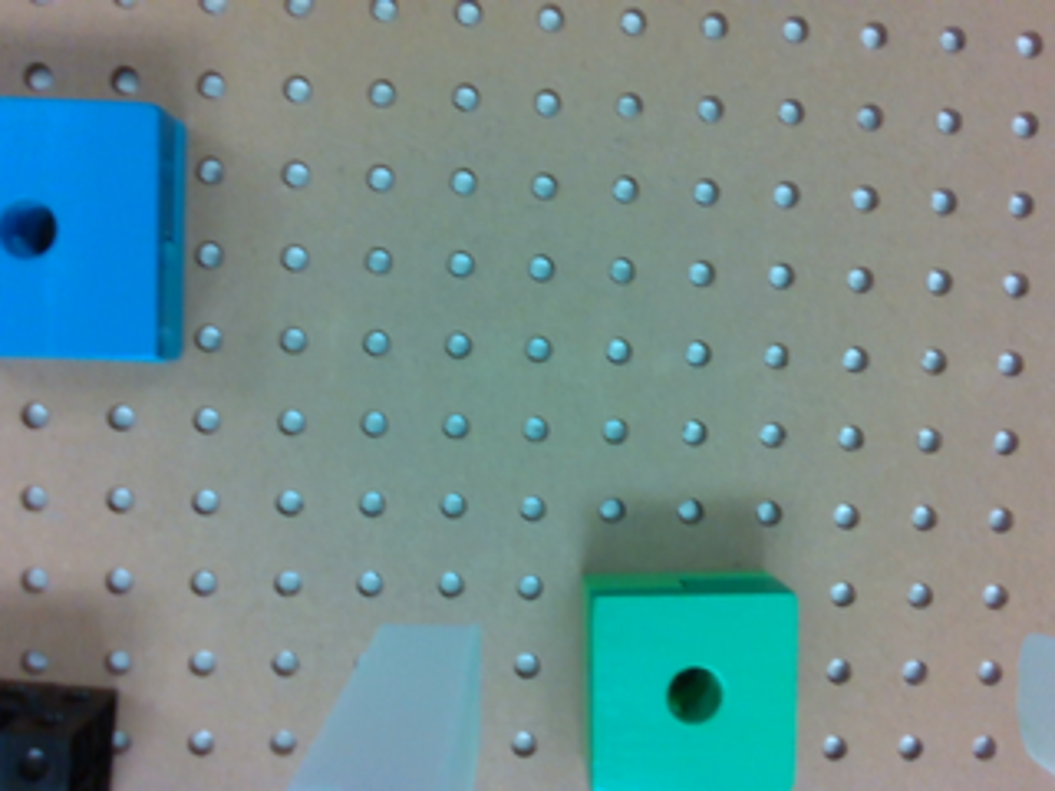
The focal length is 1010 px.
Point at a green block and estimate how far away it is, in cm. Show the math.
Location: (690, 650)
Endpoints: (588, 682), (796, 682)
Size in the image = 796 - 588 = 208 px
Physical size ≈ 6.1 cm
Depth = focal length * physical size / size in the image = 1010 * 6.1 / 208 = 29.6 cm
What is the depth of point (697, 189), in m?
0.318
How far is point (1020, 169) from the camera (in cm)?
32.5
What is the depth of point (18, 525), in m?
0.312
